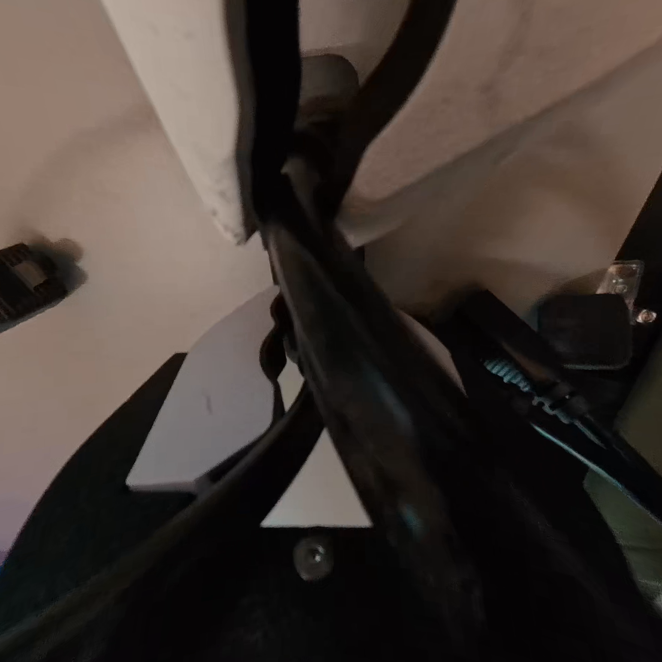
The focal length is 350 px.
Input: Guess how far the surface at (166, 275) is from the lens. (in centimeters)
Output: 16.2 centimeters
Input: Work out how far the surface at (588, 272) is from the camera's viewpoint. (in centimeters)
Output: 17.6 centimeters
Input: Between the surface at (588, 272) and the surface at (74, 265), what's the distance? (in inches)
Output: 9.8 inches
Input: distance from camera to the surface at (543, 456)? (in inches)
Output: 2.8 inches
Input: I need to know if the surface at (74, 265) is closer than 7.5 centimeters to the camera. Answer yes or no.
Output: No
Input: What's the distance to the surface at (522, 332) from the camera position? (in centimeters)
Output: 15.4 centimeters
